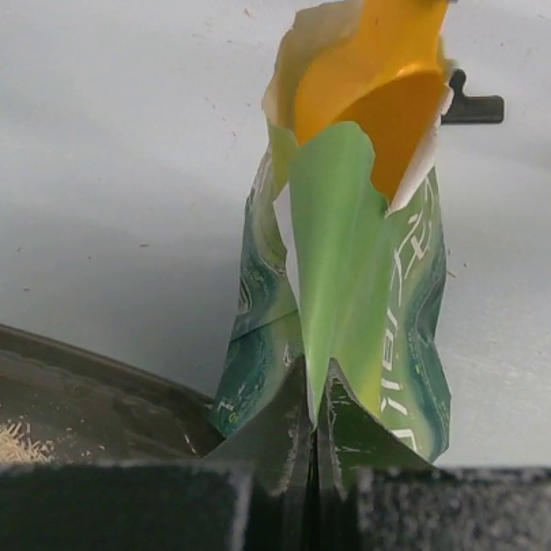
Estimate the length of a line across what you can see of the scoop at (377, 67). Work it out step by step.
Physical size ≈ 4.6 cm
Edges: (336, 45), (439, 102)
Apparent size = √((439 - 336)² + (102 - 45)²) = 118 px
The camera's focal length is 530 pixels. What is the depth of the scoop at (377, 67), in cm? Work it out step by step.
Distance = focal length · physical size / apparent size = 530 · 4.6 / 118 = 20.7 cm
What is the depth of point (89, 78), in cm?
49.4
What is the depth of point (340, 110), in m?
0.205
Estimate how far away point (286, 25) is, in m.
0.499
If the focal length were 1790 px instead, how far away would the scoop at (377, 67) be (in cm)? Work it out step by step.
Distance = focal length · physical size / apparent size = 1790 · 4.6 / 118 = 69.8 cm
